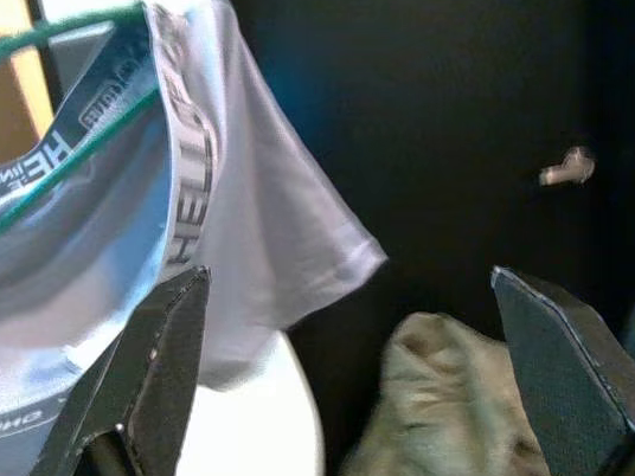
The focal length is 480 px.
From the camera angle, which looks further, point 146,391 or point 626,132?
point 626,132

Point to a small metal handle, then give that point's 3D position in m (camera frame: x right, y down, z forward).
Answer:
[564,168], at (0.524, -0.148, 1.010)

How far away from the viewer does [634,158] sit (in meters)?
0.927

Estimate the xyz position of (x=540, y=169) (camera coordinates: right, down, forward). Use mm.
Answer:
(474, -145, 1010)

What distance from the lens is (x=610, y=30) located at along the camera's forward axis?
91.6 centimetres

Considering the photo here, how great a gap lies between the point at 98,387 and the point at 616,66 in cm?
110.9

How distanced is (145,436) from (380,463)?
100.5 centimetres

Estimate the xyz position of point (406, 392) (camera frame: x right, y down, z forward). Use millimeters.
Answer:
(172, 297, 934)

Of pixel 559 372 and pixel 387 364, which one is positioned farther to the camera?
pixel 387 364

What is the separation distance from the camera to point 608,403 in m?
0.071

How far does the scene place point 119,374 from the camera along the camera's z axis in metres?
0.075

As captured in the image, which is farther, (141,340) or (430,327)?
(430,327)

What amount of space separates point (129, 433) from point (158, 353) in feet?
0.047

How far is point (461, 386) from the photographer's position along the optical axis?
0.919 meters

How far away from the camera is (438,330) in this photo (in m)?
1.011

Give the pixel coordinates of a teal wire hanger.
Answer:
(44,33)

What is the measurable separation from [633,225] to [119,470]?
1107mm

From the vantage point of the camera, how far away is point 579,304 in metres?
0.089

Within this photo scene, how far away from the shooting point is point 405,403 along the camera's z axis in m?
0.927
